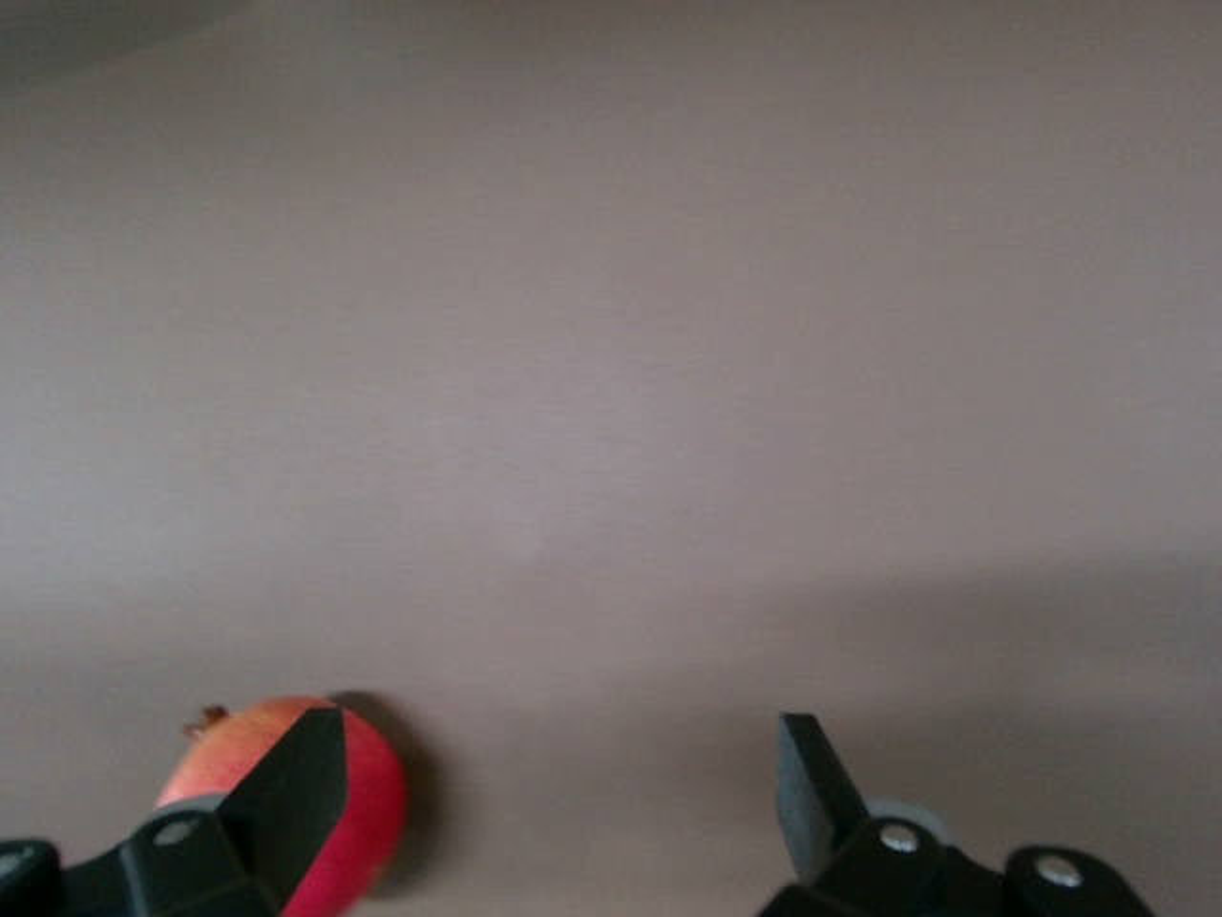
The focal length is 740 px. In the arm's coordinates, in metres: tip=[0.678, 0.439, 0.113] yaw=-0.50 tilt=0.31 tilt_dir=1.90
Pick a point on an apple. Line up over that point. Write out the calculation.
Apple: at (377, 816)
Going straight down, the gripper lands at: (655, 650)
Offset right in the image: about -0.095 m
Offset up in the image: about -0.054 m
Image right, in the arm's axes = (cos(yaw), sin(yaw)) = (cos(-0.50), sin(-0.50)) = (0.878, -0.479)
Image up, in the arm's axes = (-sin(yaw), cos(yaw)) = (0.479, 0.878)
Move = offset right * image right + offset up * image up = -0.095 * (0.878, -0.479) + (-0.054) * (0.479, 0.878) = (-0.109, -0.002) m
New position = tip + move = (0.678, 0.439) + (-0.109, -0.002) = (0.569, 0.437) m
Distance to move = sqrt((-0.109)^2 + (-0.002)^2) = 0.109 m
Lined up before moving (within 0.02 m)? 0.109 >= 0.02, so no
